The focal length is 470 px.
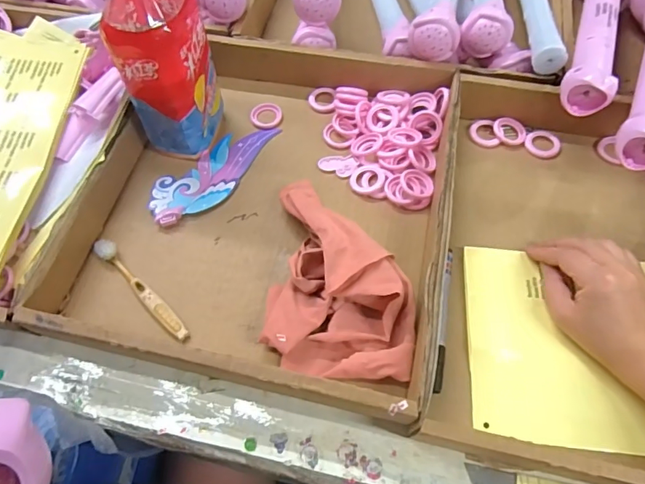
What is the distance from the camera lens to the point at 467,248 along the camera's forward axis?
18.24 inches

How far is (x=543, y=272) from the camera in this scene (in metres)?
0.449

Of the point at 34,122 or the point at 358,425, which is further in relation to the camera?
the point at 34,122

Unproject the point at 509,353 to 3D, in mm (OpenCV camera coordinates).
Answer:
(165, 98, 420)

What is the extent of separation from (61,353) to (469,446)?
1.176ft

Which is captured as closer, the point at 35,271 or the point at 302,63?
the point at 35,271

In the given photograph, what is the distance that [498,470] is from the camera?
384mm

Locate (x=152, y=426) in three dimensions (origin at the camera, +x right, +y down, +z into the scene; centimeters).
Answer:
(-14.5, 15.7, 39.6)

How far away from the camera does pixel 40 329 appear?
0.388 metres

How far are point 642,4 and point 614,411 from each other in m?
0.483

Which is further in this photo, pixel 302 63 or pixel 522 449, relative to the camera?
pixel 302 63

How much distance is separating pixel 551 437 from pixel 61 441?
37.3cm

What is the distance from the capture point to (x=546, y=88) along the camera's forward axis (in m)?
0.508

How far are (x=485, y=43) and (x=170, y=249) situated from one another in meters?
0.405

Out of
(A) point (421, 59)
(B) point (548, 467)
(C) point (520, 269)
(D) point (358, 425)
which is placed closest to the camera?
(B) point (548, 467)

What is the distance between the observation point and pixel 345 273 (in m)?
0.408

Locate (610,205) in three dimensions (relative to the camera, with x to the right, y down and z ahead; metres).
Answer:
(0.295, -0.038, 0.491)

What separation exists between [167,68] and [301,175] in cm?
17.3

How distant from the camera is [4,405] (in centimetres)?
23.2

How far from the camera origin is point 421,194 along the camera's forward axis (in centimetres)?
49.2

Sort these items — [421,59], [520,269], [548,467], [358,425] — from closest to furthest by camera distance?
[548,467] → [358,425] → [520,269] → [421,59]

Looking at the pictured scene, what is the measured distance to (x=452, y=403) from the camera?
0.400 metres

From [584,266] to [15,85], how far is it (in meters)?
0.603
